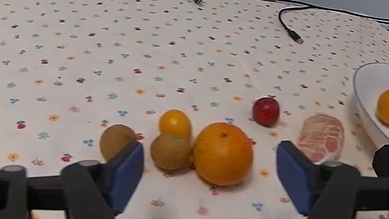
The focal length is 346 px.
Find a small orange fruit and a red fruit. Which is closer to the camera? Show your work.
Small orange fruit: pixel (174, 124), depth ≈ 24.6 cm
Red fruit: pixel (265, 110), depth ≈ 29.2 cm
Comparison: 24.6 < 29.2
Closer: small orange fruit
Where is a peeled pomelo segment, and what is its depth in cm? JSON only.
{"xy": [322, 142], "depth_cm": 26.7}
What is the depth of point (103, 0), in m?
0.443
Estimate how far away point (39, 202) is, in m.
0.085
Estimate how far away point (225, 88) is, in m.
0.333
